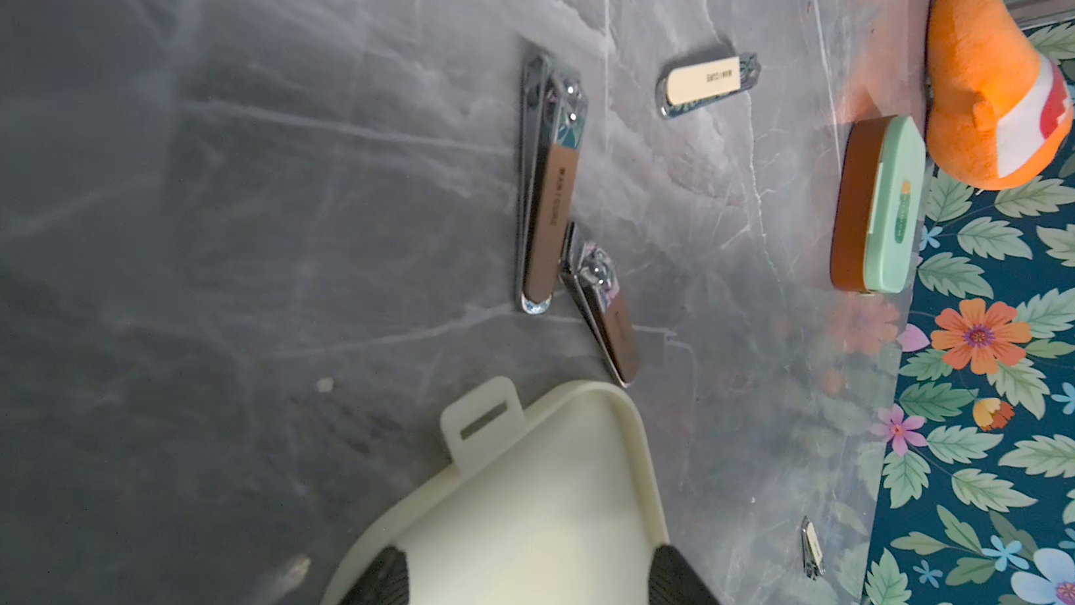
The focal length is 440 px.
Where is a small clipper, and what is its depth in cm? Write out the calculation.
Location: (554, 103)
Edge pixels: (520, 182), (574, 185)
Span in the image = sqrt((574 - 520)^2 + (185 - 182)^2) = 54 px
True span ≈ 1.3 cm
Distance = focal length * true span / span in the image = 440 * 1.3 / 54 = 10.6 cm
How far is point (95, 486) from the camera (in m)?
0.07
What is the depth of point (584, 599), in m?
0.15
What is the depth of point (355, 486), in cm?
9.3
